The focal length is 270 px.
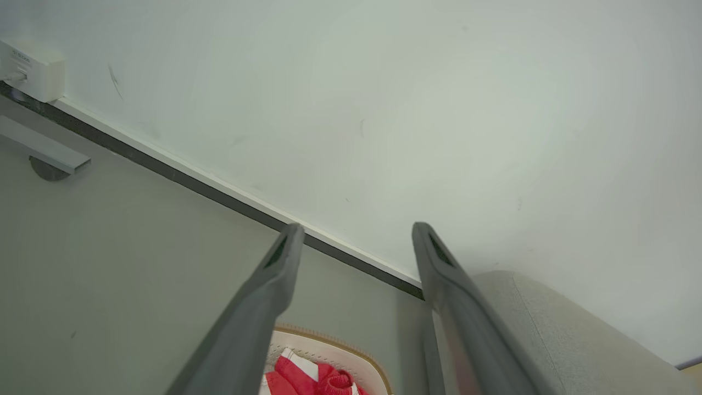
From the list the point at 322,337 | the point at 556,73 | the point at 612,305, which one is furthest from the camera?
the point at 612,305

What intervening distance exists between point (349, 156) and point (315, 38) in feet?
0.780

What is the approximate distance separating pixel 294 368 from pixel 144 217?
1.467 feet

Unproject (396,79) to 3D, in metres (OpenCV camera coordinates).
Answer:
(0.086, -0.223, 0.517)

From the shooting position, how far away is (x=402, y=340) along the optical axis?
71.6 centimetres

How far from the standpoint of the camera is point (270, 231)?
73.2 centimetres

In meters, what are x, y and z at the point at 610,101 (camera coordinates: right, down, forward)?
(0.507, -0.188, 0.509)

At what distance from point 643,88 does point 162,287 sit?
989 mm

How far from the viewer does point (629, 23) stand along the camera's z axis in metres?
0.436

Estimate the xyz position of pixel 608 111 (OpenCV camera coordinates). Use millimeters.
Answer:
(513, -172, 519)

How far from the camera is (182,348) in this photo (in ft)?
1.444

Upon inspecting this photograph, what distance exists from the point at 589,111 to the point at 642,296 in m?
0.760

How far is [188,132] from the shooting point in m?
0.601

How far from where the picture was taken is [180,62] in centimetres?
52.0

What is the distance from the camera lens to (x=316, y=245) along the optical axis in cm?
76.6

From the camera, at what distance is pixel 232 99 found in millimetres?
554

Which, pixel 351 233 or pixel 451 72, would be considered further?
pixel 351 233

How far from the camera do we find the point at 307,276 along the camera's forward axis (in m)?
0.694

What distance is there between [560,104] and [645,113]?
18.1cm

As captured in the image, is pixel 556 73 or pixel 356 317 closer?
pixel 556 73

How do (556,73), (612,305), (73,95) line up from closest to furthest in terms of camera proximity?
(556,73) → (73,95) → (612,305)

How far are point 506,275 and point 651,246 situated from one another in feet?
1.598
